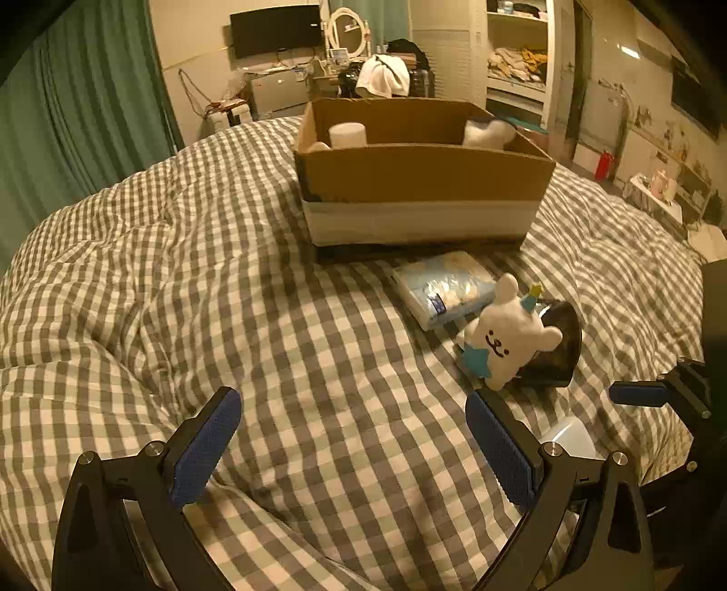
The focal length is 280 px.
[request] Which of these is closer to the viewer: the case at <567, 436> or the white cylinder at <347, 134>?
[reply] The case
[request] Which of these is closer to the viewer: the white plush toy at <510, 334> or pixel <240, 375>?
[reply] The white plush toy at <510, 334>
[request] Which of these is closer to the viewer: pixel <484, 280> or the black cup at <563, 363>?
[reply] The black cup at <563, 363>
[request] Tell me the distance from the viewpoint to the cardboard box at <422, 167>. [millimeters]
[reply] 174 millimeters
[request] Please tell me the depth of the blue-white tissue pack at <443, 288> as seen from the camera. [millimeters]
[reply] 195 millimeters
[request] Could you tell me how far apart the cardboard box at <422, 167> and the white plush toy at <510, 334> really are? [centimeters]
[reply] 12.6 centimeters
